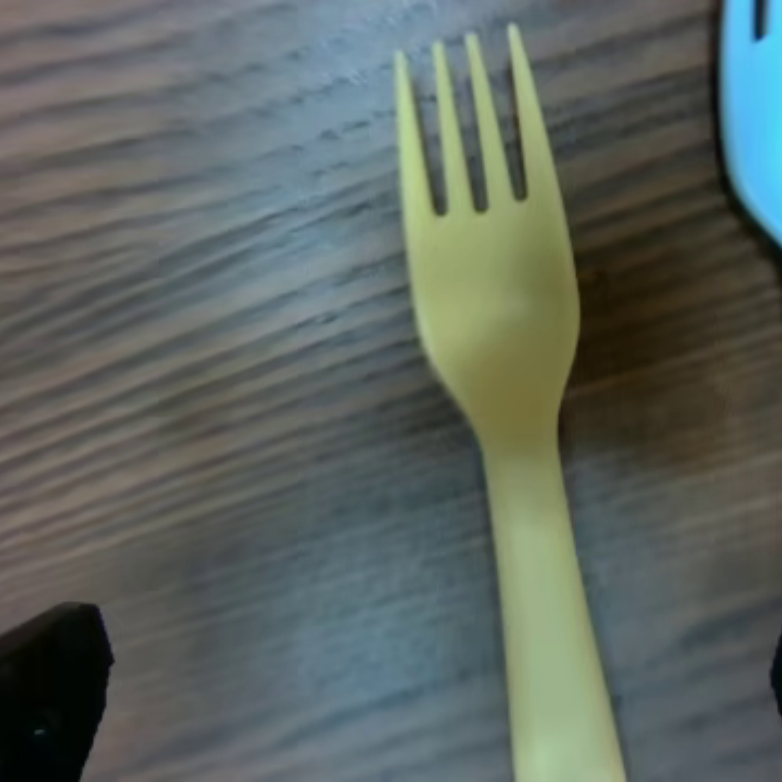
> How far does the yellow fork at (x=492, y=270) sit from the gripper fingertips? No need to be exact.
approx. 6 centimeters
